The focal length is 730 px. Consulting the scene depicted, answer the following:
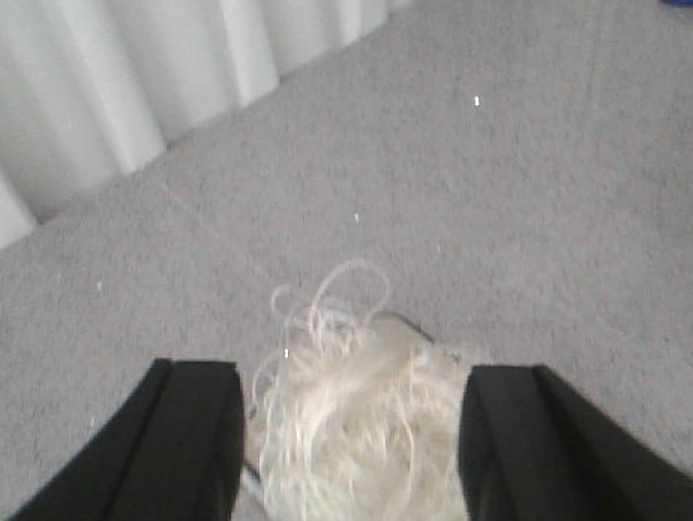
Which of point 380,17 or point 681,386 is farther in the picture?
point 380,17

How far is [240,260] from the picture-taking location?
57.8cm

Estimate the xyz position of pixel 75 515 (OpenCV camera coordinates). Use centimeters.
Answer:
(-2.9, 2.7, 7.9)

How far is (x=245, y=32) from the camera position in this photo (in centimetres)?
66.6

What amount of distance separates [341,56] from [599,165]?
0.290 metres

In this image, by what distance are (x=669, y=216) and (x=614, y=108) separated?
0.134m

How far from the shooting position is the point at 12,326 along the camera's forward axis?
1.835 ft

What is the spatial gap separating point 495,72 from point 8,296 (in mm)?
472

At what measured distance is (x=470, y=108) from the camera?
0.671m

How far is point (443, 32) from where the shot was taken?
758 millimetres

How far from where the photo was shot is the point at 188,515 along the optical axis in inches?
3.21

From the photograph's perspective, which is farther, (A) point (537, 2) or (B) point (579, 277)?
(A) point (537, 2)

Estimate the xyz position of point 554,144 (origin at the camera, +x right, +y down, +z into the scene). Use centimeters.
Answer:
(17.8, -9.9, 62.7)

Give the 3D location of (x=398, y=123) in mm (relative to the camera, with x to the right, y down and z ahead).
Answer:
(47, -125, 669)

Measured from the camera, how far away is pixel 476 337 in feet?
1.667

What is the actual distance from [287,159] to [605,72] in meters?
0.309

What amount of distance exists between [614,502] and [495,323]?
0.440 m

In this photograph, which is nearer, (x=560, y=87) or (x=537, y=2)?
(x=560, y=87)

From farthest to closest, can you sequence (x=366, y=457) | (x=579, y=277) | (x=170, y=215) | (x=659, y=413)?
1. (x=170, y=215)
2. (x=579, y=277)
3. (x=659, y=413)
4. (x=366, y=457)

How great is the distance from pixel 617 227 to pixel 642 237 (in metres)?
0.020

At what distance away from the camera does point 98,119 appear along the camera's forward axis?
2.051 ft

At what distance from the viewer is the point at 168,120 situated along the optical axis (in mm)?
674

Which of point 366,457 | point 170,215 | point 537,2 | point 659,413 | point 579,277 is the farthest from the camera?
point 537,2
